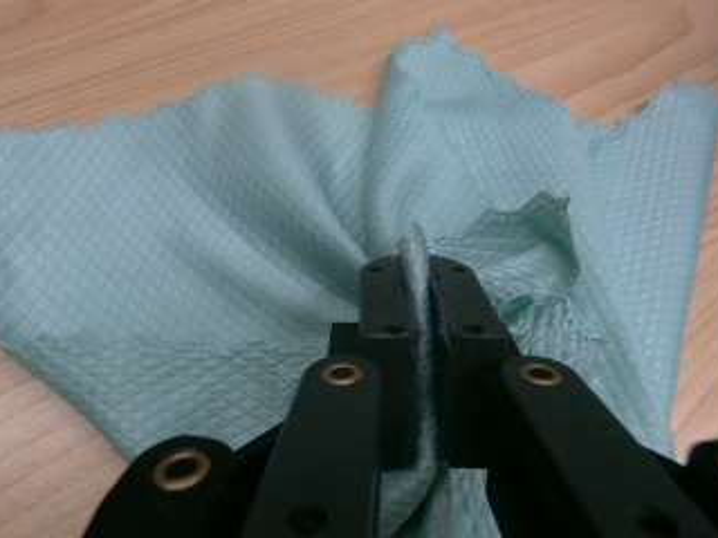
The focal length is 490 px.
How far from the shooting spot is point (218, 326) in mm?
101

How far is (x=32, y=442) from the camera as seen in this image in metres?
0.100

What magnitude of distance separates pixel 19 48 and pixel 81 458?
130mm

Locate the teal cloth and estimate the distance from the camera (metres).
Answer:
[225, 225], 0.115 metres

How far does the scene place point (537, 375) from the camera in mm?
71

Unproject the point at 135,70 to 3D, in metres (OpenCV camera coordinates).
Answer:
(-0.070, -0.062, 0.152)

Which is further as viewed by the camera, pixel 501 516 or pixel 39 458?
pixel 39 458

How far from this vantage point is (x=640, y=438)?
0.095 m

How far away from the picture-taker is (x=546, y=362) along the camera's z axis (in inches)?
2.86

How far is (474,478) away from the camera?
83 mm

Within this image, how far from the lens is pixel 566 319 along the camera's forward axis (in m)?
0.104

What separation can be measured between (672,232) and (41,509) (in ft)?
0.548

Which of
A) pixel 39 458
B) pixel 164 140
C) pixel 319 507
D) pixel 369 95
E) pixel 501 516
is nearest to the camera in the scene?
pixel 319 507

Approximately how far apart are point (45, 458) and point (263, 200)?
0.070 metres

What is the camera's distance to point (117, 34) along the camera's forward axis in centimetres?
15.9

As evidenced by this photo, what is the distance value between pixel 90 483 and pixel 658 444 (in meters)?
0.112

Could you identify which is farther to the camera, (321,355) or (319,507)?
(321,355)

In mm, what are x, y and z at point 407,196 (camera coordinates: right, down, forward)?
(12, -19, 124)
